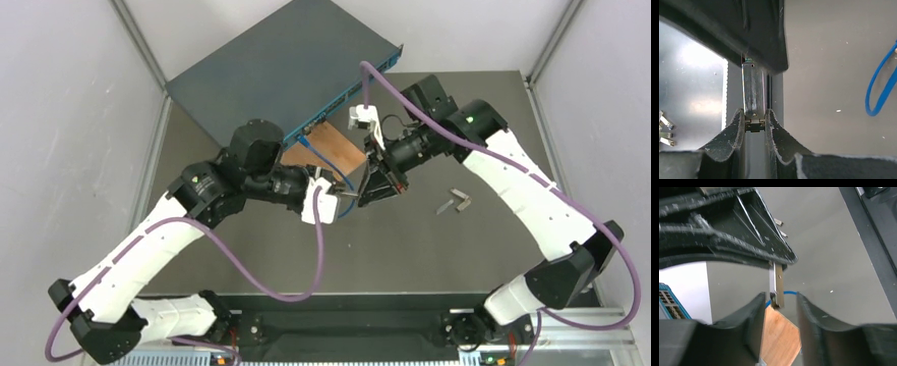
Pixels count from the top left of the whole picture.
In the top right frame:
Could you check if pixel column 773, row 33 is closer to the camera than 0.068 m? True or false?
false
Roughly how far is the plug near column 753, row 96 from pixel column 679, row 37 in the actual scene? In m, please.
approx. 0.611 m
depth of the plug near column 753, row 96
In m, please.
approx. 0.125 m
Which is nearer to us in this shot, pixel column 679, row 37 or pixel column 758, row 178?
pixel column 758, row 178
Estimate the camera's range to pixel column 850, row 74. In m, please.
approx. 0.408 m
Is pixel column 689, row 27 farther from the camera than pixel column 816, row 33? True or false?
false
